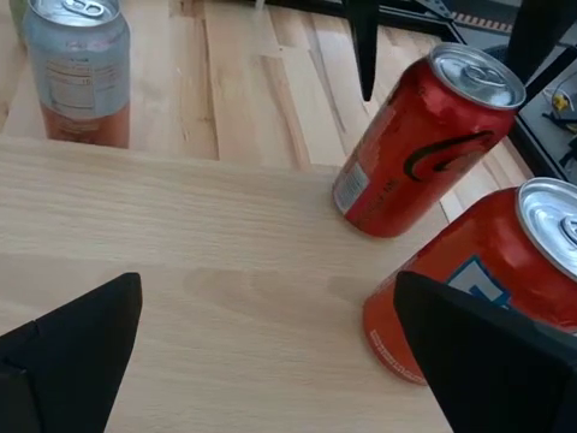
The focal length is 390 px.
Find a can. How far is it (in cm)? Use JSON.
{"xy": [444, 119], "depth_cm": 21.0}
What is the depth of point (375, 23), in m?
0.203
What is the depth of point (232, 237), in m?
0.271
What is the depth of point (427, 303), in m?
0.091
